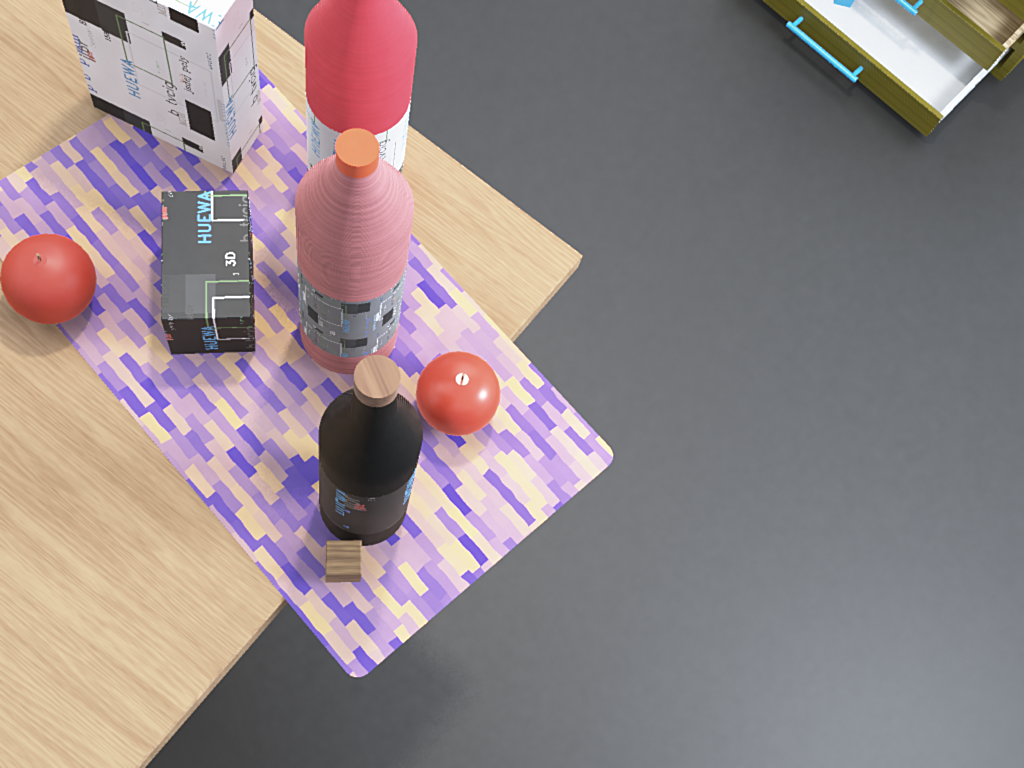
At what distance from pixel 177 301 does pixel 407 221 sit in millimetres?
243

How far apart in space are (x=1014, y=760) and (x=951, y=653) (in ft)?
0.597

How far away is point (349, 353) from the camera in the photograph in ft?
3.529

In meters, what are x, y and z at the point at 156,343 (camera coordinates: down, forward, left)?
(-0.036, 1.106, 0.316)

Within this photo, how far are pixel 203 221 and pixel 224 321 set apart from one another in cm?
9.3

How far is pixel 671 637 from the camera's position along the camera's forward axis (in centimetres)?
193.0

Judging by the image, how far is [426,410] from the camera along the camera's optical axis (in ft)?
3.515

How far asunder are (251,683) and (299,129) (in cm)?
93.4

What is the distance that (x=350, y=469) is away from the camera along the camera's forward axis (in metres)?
0.886

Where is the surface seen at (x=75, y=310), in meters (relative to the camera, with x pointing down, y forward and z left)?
(-0.063, 1.068, 0.374)

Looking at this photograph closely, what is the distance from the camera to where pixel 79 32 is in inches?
42.16

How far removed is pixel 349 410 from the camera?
0.860 metres

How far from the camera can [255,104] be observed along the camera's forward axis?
45.17 inches

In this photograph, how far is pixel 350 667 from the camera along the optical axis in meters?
1.028

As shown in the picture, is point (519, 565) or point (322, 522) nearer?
point (322, 522)

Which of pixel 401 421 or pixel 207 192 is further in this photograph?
pixel 207 192

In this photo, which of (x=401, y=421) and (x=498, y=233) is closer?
(x=401, y=421)

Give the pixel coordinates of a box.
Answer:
(207, 272)
